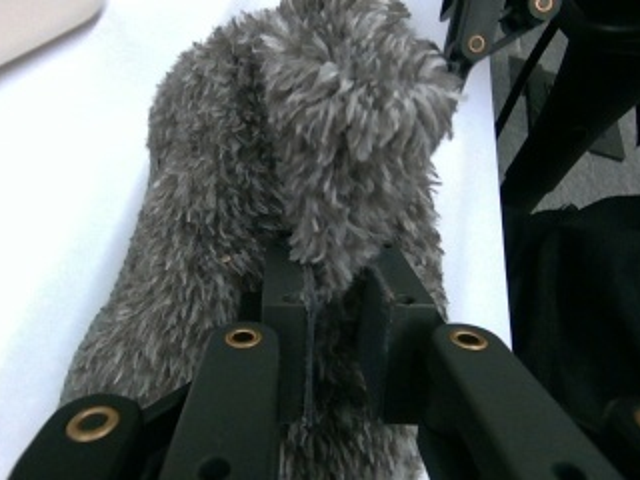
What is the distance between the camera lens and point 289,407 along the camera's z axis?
3.15 inches

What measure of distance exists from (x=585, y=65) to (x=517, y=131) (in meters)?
0.960

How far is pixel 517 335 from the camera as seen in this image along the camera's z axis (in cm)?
30.7

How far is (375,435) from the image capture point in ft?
0.318

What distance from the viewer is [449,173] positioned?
0.264 m

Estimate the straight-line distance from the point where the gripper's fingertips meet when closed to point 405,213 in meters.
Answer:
0.025

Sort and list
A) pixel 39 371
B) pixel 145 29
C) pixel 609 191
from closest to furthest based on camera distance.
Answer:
1. pixel 39 371
2. pixel 145 29
3. pixel 609 191

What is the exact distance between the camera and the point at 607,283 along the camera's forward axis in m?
0.306

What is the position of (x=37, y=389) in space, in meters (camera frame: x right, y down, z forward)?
(-0.113, 0.060, 0.165)

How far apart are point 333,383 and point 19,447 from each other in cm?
13.8

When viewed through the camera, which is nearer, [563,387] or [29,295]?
[29,295]

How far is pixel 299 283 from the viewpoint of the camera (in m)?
0.085

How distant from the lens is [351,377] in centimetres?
9.9

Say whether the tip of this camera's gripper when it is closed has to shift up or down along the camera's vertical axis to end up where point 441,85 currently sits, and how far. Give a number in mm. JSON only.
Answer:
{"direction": "up", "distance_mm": 39}

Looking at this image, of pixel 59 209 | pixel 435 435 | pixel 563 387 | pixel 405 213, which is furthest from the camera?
pixel 563 387

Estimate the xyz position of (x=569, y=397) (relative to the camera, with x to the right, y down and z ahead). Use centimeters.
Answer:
(15.6, 9.9, 28.2)

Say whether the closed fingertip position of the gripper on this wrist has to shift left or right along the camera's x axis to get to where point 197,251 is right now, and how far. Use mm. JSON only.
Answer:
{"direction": "left", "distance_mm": 32}

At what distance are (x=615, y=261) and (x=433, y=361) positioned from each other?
0.305 metres

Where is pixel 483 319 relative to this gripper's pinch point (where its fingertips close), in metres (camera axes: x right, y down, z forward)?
(0.081, 0.032, 0.112)

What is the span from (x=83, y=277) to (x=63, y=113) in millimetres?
98

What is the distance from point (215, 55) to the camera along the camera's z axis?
107 mm

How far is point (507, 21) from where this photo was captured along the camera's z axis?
140 mm

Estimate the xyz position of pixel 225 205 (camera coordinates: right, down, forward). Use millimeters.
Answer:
(-23, -9, 104)

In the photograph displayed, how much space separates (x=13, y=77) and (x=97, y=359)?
0.665 feet

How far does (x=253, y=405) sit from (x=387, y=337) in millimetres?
31

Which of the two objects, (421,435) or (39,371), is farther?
(39,371)

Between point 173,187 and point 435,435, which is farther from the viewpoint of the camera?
point 173,187
